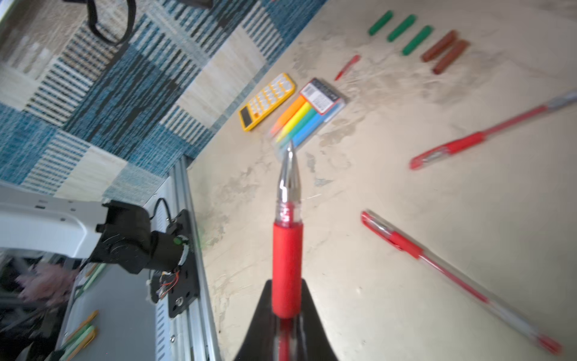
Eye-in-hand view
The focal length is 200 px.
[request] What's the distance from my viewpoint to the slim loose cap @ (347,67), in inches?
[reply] 14.2 inches
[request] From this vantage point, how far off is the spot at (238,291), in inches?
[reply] 11.7 inches
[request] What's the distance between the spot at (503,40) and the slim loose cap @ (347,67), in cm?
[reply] 19.4 centimeters
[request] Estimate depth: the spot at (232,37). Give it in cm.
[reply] 52.2 centimeters
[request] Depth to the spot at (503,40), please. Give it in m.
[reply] 0.229 meters
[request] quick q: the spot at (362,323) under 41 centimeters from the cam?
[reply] yes
